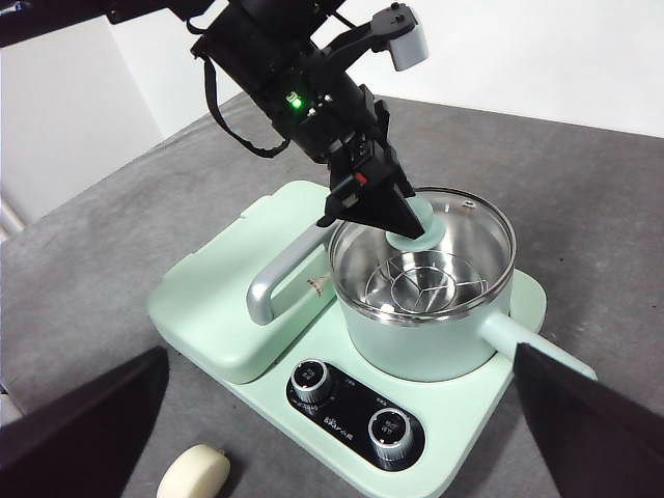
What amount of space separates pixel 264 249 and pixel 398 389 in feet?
0.707

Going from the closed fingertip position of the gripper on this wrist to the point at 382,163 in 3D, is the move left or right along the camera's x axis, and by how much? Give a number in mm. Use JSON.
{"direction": "right", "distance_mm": 29}

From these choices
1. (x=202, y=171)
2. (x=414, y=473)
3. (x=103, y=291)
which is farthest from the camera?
(x=202, y=171)

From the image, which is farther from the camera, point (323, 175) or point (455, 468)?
point (323, 175)

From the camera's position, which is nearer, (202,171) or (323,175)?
(323,175)

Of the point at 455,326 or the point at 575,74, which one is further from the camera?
the point at 575,74

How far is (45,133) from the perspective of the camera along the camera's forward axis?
1.364 meters

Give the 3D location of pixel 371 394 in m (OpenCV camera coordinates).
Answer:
(0.027, 0.127, 0.402)

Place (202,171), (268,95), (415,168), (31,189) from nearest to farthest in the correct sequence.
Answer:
(268,95)
(415,168)
(202,171)
(31,189)

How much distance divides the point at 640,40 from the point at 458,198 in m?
0.429

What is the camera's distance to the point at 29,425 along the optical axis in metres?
0.083

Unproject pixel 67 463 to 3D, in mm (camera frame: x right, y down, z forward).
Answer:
(-49, 39, 85)

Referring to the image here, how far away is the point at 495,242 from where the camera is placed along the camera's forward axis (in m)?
0.386

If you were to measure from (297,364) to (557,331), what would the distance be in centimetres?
26.5

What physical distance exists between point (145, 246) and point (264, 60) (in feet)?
1.629

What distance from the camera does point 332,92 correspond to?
31.4cm

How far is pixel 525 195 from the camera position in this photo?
0.634m

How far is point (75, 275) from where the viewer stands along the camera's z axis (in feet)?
2.287

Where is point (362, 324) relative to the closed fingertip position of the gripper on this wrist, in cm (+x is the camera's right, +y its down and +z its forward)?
(1.7, 3.3, 25.9)

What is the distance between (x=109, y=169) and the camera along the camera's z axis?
1536mm

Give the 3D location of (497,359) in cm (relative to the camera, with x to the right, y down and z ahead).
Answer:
(13.6, 9.7, 40.5)

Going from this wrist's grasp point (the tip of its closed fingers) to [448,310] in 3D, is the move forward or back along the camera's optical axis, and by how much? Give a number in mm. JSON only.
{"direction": "forward", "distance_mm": 222}

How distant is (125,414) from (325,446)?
1.002ft

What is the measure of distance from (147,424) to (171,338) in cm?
39.6

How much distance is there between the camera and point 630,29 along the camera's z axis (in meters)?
0.614

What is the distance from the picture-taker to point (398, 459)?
357 millimetres

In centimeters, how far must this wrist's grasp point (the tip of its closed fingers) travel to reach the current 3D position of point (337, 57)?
23.7
